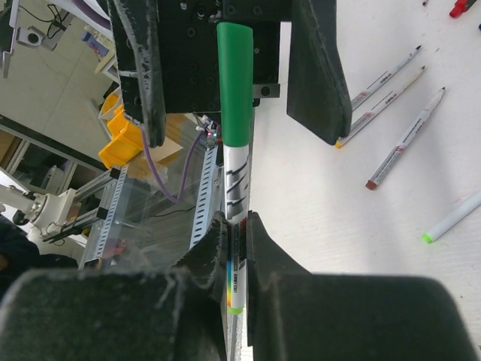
end effector tip to the white pen at [379, 174] distance:
0.219 meters
